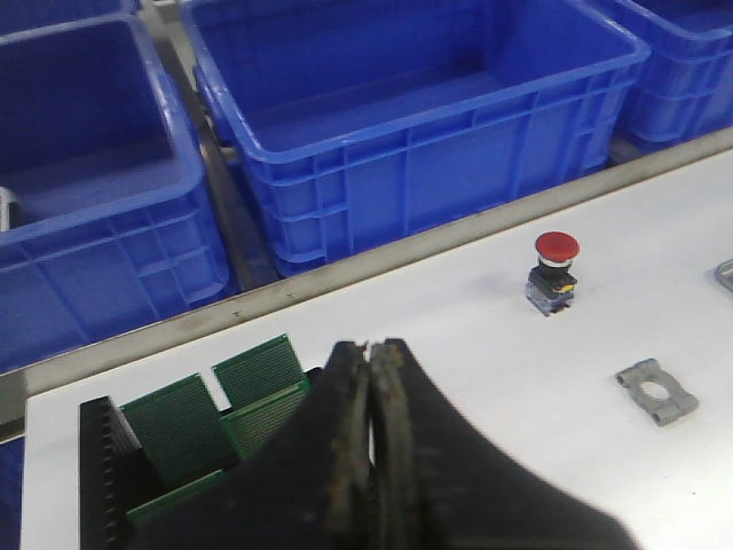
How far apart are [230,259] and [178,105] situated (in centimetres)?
16.1

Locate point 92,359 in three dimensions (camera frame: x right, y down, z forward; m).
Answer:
(-0.256, 0.102, 0.526)

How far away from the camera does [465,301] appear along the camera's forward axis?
0.575 metres

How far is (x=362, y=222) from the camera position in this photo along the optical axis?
0.573 m

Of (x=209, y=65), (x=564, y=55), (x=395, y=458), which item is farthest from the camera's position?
(x=564, y=55)

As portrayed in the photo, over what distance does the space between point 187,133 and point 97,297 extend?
163 mm

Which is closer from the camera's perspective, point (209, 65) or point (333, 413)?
point (333, 413)

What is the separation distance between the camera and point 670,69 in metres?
0.632

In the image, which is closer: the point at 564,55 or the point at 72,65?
the point at 72,65

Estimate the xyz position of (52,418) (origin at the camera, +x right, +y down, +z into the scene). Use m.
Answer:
(-0.279, 0.150, 0.501)

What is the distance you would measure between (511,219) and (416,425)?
59.5cm

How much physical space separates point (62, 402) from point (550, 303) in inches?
18.17

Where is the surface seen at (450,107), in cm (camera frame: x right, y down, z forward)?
(7.6, -13.0, 51.5)

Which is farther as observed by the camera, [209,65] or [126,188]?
[126,188]

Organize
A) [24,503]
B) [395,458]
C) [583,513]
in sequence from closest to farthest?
[583,513], [395,458], [24,503]

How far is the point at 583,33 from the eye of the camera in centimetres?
64.8

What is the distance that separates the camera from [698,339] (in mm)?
517

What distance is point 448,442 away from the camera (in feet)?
0.256

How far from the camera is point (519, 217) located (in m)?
0.657

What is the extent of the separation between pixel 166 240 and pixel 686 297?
0.494 metres

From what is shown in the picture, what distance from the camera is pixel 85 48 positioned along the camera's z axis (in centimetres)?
64.0

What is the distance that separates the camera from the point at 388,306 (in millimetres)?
580

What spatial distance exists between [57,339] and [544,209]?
529 mm
